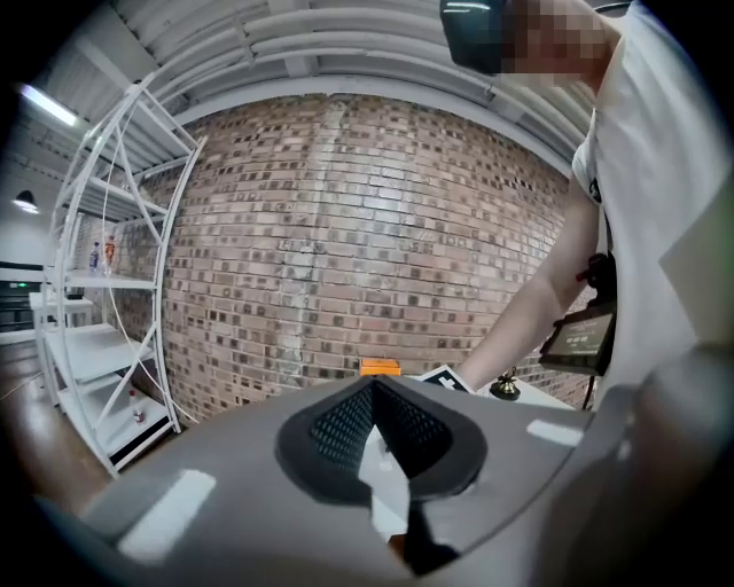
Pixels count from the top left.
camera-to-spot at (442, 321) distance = 76.9 cm
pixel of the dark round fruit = not visible
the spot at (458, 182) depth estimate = 79.2 cm
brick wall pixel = (333, 228)
